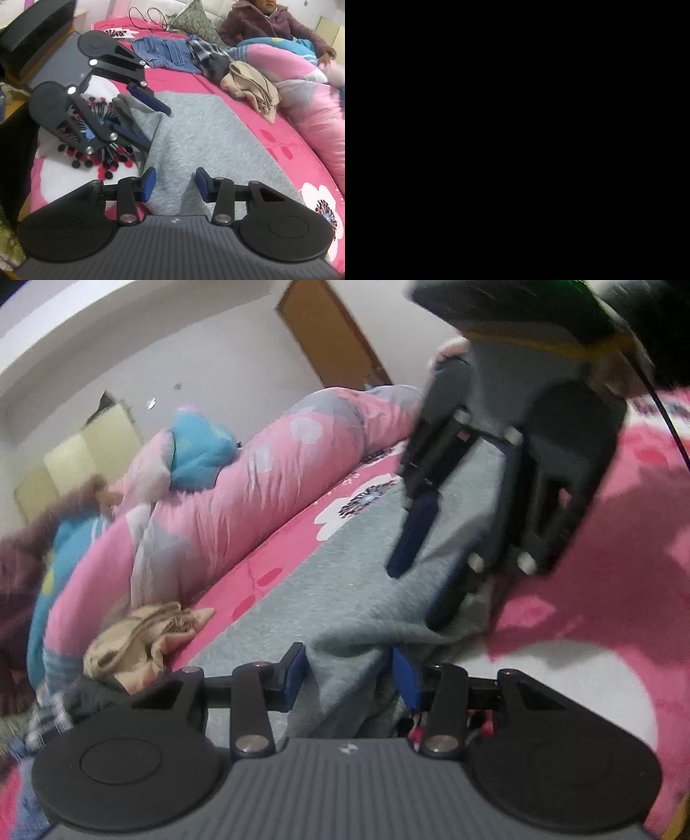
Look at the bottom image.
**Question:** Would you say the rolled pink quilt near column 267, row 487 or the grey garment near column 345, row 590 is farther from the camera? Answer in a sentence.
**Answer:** The farther one is the rolled pink quilt.

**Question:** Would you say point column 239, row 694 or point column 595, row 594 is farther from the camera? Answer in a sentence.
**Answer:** The farther one is point column 595, row 594.

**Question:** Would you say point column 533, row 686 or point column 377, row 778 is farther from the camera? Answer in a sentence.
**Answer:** The farther one is point column 533, row 686.

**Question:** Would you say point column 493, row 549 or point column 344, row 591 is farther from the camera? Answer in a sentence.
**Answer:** The farther one is point column 344, row 591.

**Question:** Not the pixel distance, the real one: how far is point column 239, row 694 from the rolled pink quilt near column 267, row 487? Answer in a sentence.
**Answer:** It's about 64.5 centimetres.

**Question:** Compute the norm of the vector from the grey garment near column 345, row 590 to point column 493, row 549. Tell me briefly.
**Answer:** approx 15.8 centimetres

